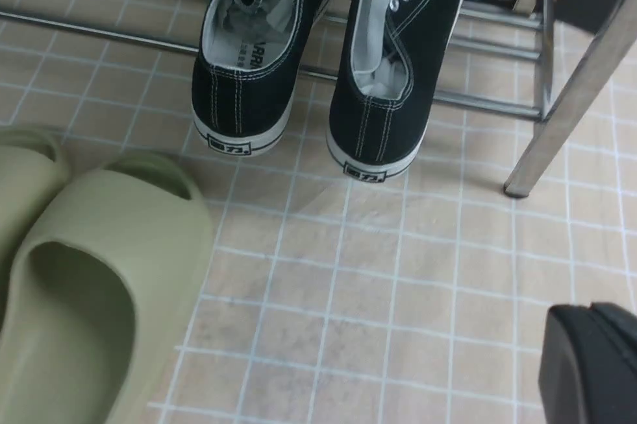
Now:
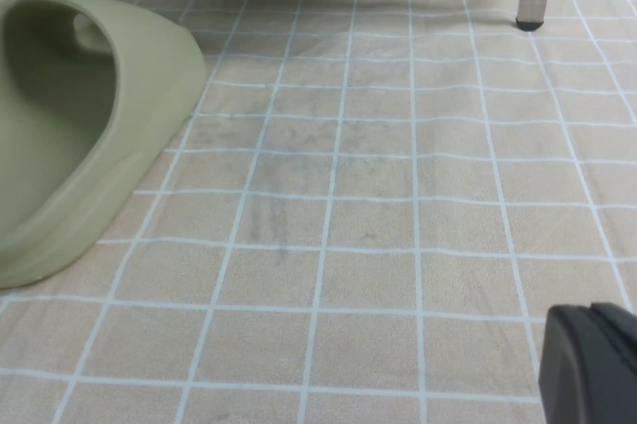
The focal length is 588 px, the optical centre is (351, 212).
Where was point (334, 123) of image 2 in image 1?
[321, 322]
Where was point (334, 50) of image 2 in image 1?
[331, 208]
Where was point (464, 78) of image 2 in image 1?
[443, 269]
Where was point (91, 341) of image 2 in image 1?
out of view
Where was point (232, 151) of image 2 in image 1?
[230, 352]
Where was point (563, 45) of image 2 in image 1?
[540, 228]
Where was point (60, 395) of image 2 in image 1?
out of view
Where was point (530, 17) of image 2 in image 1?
[519, 188]
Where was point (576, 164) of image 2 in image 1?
[515, 404]
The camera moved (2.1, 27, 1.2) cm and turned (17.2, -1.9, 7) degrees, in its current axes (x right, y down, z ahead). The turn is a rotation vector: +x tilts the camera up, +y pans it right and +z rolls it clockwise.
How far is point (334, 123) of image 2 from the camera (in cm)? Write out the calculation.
Match in image 1: (321, 322)
Lens distortion: small
With the camera's turn undone = (321, 322) rotated by (-17.2, 1.9, -7) degrees = (365, 523)
Shift in y = 523 − 123 = 400 px
Pixels from centre = 523 − 212 = 311 px
Depth = (focal length × move down − pixels from centre × move ahead) ÷ shift = (588 × 27 − 311 × 1.2) ÷ 400 = (15876 − 373.2) ÷ 400 = 15502.8 ÷ 400 = 38.8 cm
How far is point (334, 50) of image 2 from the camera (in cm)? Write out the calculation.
Match in image 1: (331, 208)
Lens distortion: small
With the camera's turn undone = (331, 208) rotated by (-17.2, 1.9, -7) degrees = (361, 391)
Shift in y = 391 − 50 = 341 px
Pixels from centre = 391 − 212 = 179 px
Depth = (focal length × move down − pixels from centre × move ahead) ÷ shift = (588 × 27 − 179 × 1.2) ÷ 341 = (15876 − 214.8) ÷ 341 = 15661.2 ÷ 341 = 45.9 cm
